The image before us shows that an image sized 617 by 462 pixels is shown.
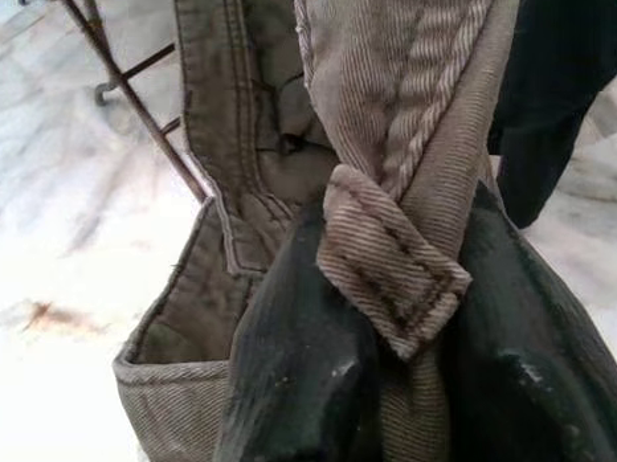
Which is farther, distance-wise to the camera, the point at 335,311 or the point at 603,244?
the point at 603,244

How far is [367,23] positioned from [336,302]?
39mm

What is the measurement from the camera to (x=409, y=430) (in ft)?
0.20

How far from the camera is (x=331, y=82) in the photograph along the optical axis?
0.239 ft

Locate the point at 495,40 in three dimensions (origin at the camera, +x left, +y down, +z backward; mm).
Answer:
(-25, -26, -70)

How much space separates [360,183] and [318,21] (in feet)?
0.10

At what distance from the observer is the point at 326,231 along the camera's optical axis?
0.202ft

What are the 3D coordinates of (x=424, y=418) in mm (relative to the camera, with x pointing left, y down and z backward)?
(-13, 22, -60)

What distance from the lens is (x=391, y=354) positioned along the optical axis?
0.196 feet

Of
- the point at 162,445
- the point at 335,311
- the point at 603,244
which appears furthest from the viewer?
the point at 603,244

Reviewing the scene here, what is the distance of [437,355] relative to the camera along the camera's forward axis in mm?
61

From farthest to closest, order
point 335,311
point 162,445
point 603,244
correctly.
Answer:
point 603,244 → point 162,445 → point 335,311

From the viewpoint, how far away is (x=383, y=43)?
71mm

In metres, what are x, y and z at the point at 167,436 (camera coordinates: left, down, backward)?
(0.026, 0.038, -0.098)

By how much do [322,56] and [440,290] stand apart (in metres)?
0.04

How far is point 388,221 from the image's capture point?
0.06 meters

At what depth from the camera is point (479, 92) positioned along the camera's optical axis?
2.72 inches

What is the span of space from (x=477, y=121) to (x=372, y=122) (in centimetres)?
1.4

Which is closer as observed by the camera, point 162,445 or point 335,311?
point 335,311

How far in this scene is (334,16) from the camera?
0.244 ft
